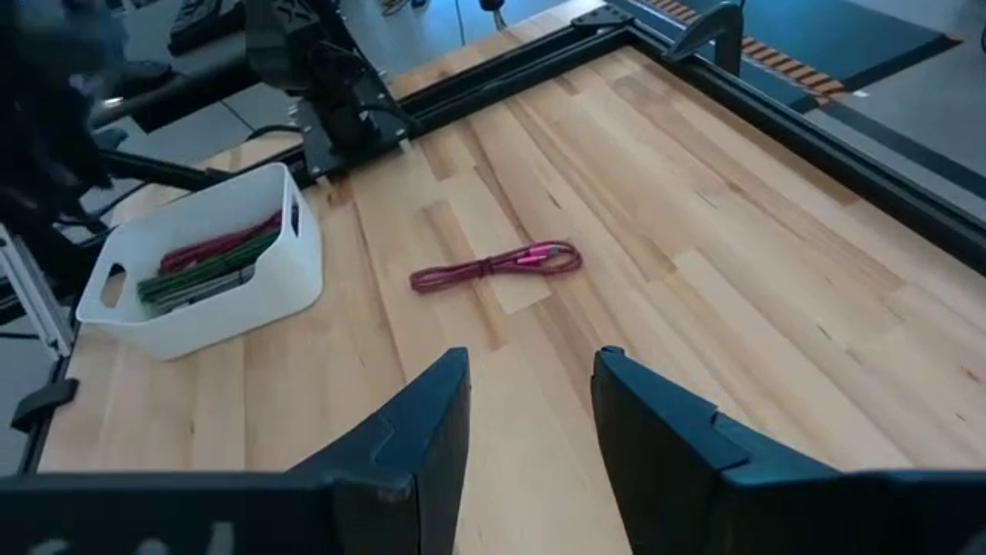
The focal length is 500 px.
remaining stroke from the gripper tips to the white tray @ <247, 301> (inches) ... 12.2
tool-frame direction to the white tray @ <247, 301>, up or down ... down
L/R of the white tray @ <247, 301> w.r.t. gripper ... left
